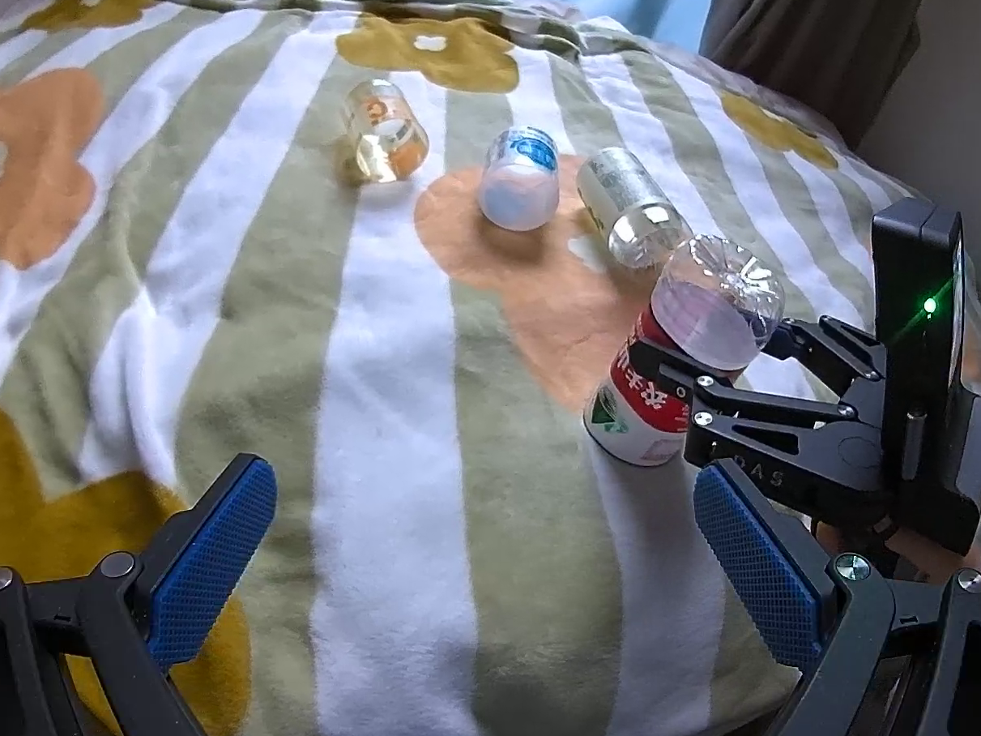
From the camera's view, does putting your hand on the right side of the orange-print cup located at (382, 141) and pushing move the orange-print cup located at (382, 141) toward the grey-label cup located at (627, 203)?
No.
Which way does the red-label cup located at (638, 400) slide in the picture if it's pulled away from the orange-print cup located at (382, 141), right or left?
Right.
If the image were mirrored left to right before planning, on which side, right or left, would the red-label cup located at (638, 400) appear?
Left.
